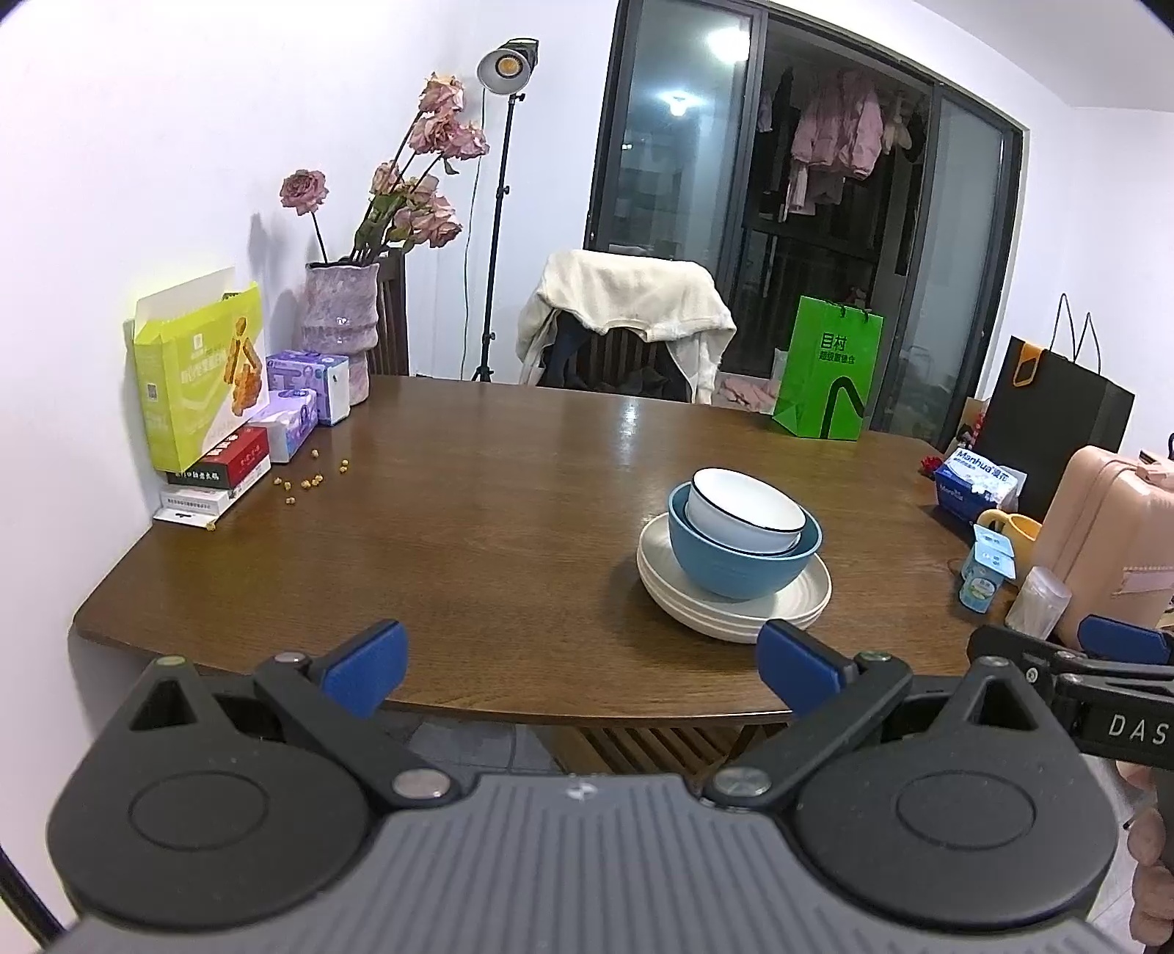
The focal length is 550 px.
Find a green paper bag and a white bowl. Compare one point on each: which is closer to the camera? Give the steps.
Green paper bag: pixel (825, 385), depth ≈ 100.8 cm
White bowl: pixel (739, 511), depth ≈ 46.6 cm
Compare the depths: 46.6 < 100.8
Answer: white bowl
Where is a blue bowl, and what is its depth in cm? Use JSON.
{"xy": [735, 574], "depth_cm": 45.8}
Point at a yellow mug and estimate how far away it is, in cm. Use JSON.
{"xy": [1021, 528], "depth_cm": 64.4}
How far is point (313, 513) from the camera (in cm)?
57.8
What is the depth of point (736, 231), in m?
2.24
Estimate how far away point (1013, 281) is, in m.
2.25
